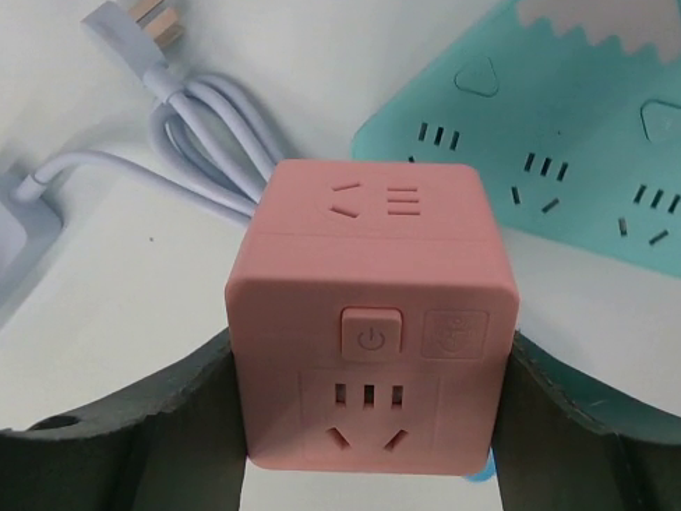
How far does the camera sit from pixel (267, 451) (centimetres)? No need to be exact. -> 13cm.
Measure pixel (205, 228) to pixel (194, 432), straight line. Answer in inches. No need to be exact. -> Around 8in, point to point.
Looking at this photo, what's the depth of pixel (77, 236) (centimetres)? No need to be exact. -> Roughly 30cm.
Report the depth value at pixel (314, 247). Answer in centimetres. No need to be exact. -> 11cm, roughly.
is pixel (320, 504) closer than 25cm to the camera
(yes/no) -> No.
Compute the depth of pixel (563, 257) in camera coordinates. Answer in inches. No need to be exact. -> Somewhere near 9in.
